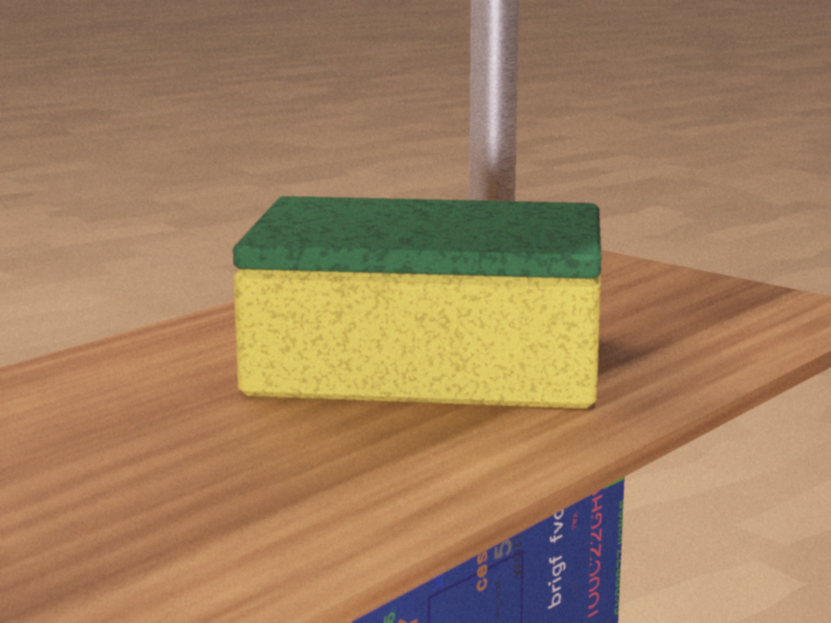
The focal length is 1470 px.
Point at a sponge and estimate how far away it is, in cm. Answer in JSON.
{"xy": [420, 301], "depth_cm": 35.5}
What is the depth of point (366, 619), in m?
0.35
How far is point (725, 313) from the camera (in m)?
0.44
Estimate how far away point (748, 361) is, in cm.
39.4
